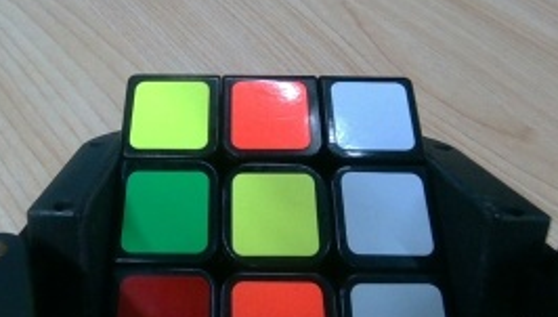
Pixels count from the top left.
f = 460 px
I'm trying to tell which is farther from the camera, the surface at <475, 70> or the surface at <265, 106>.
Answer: The more distant is the surface at <475, 70>.
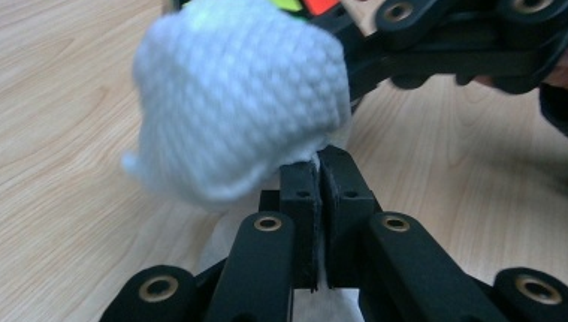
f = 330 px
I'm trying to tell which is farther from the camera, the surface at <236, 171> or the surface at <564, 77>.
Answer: The more distant is the surface at <564, 77>.
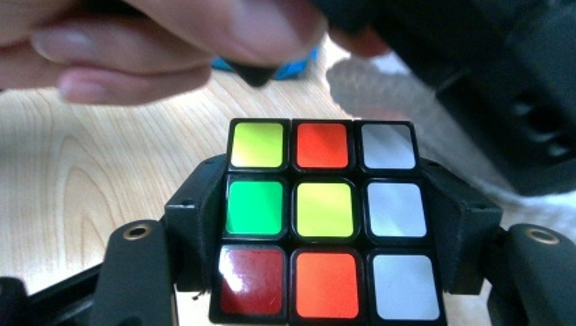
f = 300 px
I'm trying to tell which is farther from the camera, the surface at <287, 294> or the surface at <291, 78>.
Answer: The more distant is the surface at <291, 78>.
